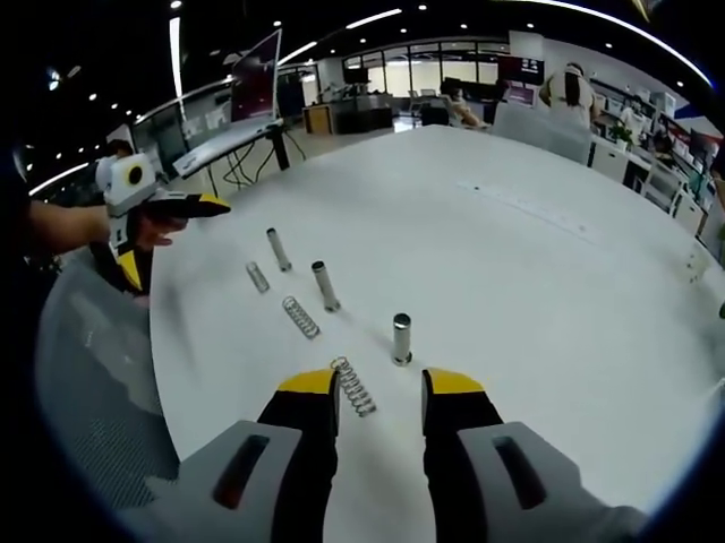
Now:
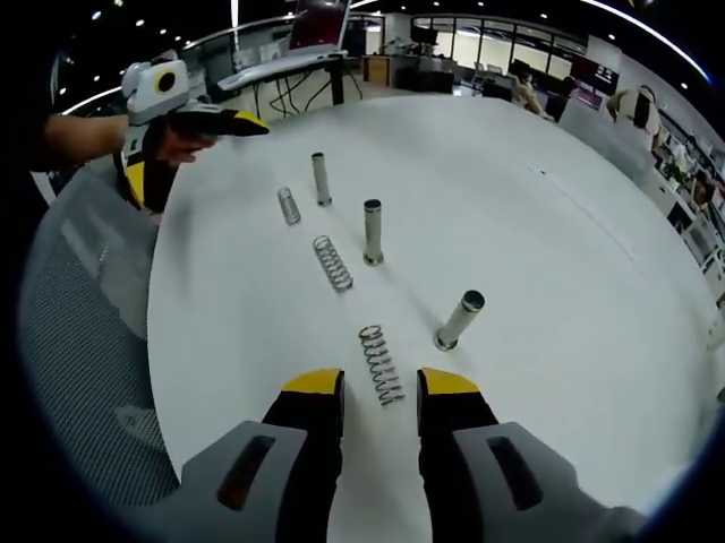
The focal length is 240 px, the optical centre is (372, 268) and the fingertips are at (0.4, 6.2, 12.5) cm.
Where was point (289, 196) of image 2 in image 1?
[256, 268]
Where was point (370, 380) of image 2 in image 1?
[346, 398]
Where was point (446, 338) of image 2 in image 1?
[400, 356]
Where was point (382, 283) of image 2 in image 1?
[343, 325]
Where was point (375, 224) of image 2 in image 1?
[325, 280]
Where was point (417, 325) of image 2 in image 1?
[377, 351]
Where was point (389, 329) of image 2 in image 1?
[354, 359]
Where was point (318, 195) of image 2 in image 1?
[280, 263]
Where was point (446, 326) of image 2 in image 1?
[394, 346]
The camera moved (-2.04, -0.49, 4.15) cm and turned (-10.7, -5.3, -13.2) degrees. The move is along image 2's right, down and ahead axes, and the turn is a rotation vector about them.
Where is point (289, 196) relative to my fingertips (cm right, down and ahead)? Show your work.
Same point in image 1: (256, 268)
Lens distortion: small
With the camera's turn undone = (256, 268) rotated by (10.7, 5.3, 13.2) degrees = (288, 200)
Disparity in y = 200 - 196 = 4 px, too small to triangulate
Depth ≈ 23.6 cm
Right of the camera ≈ -8.8 cm
Down from the camera ≈ -7.6 cm
Offset = (right, down, depth) - fingertips = (-8.8, -7.6, 23.6) - (0.4, 6.2, 12.5) = (-9.2, -13.8, 11.1) cm
Would closing now pinch that exact spot? no
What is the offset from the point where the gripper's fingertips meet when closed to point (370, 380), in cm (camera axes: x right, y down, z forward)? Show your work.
Same point in image 1: (346, 398)
Lens distortion: too large to triangulate
Depth ≈ 13.1 cm
Right of the camera ≈ -0.1 cm
Down from the camera ≈ 6.6 cm
Offset = (right, down, depth) - fingertips = (-0.1, 6.6, 13.1) - (0.4, 6.2, 12.5) = (-0.5, 0.4, 0.6) cm
Would closing now pinch that exact spot? maybe
